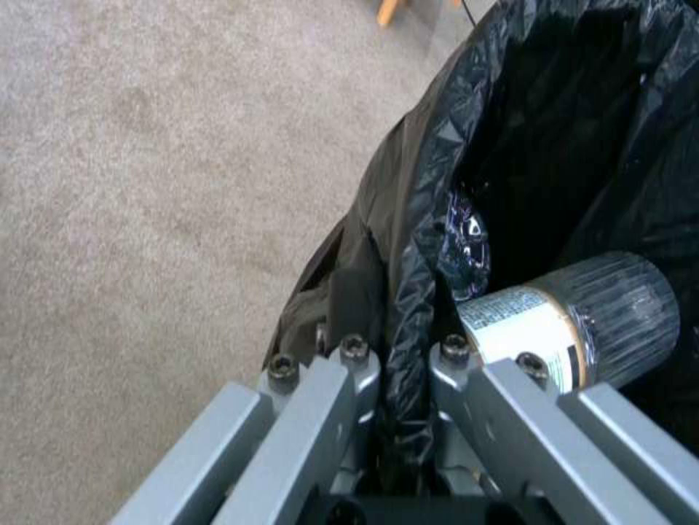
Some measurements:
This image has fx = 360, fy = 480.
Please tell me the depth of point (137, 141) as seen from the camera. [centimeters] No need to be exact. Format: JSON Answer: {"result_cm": 51}
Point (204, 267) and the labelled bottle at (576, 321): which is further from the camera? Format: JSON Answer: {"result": "point (204, 267)"}
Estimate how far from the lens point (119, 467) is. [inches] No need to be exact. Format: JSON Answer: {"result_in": 14}
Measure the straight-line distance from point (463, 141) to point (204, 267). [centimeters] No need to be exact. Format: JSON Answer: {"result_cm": 44}
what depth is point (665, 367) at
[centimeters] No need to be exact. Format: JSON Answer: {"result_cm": 18}
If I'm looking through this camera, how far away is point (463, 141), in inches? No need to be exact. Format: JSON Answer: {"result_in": 4}
